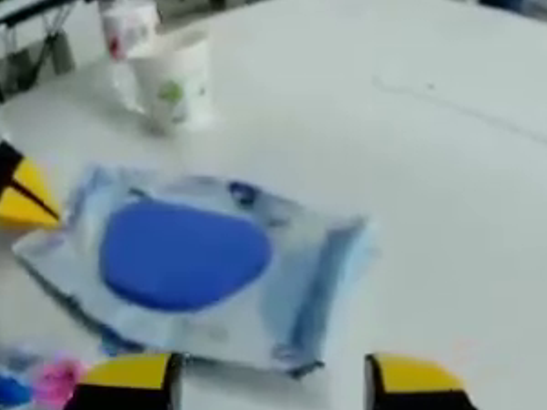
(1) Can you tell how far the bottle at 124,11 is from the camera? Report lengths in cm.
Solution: ~31.8cm
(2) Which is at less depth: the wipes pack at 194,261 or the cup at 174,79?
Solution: the wipes pack
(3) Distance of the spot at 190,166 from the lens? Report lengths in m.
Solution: ~0.299m
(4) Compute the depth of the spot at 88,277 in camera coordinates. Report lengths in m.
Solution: ~0.206m
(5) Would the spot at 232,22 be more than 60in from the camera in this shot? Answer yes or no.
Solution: no
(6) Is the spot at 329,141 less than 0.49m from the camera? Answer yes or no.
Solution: yes
